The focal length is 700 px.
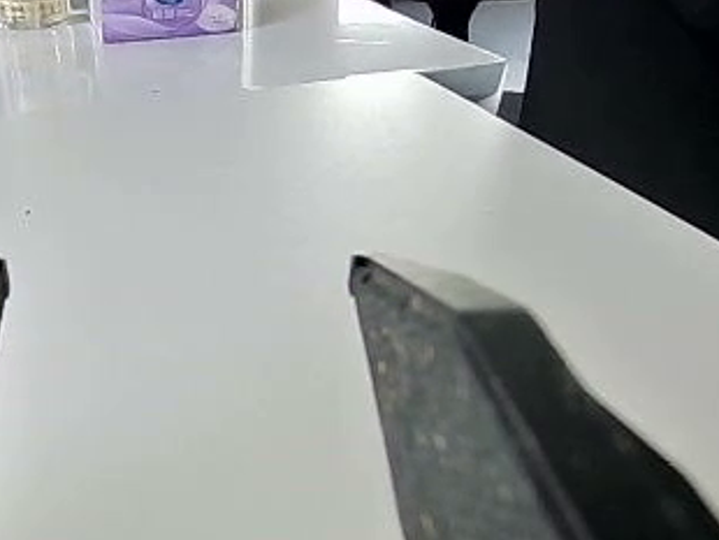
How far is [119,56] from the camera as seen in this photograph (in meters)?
0.516

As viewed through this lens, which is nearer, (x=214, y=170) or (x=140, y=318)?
(x=140, y=318)

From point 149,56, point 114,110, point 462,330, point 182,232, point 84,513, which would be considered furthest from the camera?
point 149,56

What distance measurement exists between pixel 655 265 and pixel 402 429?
267 millimetres

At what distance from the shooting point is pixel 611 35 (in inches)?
19.52

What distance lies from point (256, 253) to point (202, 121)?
15.3cm

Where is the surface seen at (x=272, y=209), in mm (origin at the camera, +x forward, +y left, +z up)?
(340, 42, 29)

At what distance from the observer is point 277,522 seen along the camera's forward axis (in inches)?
7.66

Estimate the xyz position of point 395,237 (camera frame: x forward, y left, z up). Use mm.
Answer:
(328, -15, 15)

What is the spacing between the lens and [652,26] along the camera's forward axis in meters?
0.473

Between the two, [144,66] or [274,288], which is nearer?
[274,288]

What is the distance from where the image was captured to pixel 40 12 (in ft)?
1.841

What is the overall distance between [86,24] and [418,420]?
0.607 m

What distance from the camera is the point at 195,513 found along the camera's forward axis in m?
0.193

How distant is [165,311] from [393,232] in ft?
0.382

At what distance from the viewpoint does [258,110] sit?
0.447 metres

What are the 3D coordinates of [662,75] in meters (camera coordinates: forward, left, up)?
(0.486, -0.182, 0.122)

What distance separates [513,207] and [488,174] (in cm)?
3.5

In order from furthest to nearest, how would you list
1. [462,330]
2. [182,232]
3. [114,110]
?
[114,110] > [182,232] > [462,330]

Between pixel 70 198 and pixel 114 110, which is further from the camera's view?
pixel 114 110

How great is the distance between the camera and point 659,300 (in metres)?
0.307

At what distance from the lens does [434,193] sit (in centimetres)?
36.9
